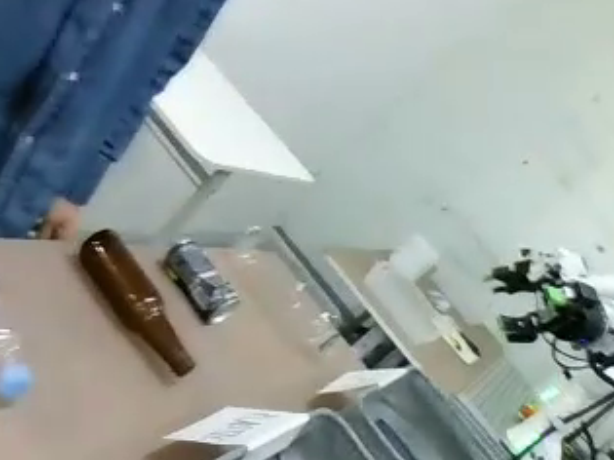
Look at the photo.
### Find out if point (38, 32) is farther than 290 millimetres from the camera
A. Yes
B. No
A. Yes

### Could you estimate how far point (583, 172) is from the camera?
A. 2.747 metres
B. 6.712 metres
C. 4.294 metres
A. 2.747 metres

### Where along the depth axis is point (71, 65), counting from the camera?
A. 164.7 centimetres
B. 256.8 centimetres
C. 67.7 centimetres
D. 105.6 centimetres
C. 67.7 centimetres

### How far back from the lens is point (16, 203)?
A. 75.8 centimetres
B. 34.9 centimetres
A. 75.8 centimetres

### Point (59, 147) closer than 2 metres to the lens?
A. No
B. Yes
B. Yes

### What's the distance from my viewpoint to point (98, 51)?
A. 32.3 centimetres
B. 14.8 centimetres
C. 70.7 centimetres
C. 70.7 centimetres

